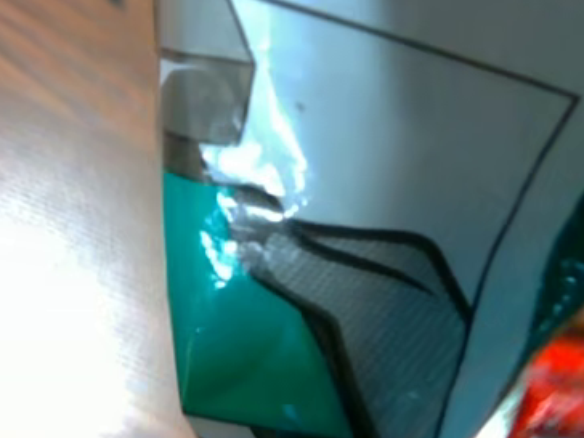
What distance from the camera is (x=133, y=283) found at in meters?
0.341

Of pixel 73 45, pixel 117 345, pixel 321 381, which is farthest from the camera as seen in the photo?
pixel 117 345

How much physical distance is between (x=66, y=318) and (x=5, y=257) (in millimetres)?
54

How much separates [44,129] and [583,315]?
0.392 metres

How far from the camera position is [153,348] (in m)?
0.354

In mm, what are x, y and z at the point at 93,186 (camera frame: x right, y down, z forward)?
(-122, -20, 322)

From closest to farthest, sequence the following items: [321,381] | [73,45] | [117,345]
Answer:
[321,381] → [73,45] → [117,345]

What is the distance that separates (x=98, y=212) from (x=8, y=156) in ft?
0.201

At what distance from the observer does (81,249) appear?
0.331 meters

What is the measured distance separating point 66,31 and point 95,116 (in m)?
0.050

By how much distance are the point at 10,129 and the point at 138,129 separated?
0.075 metres

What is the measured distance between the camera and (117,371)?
35.5cm

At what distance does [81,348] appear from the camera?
13.71 inches

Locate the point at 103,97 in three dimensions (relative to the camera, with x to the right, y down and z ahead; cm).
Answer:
(-11.3, -7.3, 30.9)

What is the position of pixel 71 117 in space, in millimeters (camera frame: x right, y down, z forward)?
(-132, -61, 310)

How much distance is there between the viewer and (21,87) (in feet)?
0.992

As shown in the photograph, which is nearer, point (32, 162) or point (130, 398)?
point (32, 162)

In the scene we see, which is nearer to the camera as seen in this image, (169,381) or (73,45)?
(73,45)

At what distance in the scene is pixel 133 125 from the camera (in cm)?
31.5

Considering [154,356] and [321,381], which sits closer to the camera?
[321,381]

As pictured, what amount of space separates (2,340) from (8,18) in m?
0.201

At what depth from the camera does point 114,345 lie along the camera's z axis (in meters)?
0.350

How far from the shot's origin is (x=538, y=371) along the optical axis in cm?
36.8
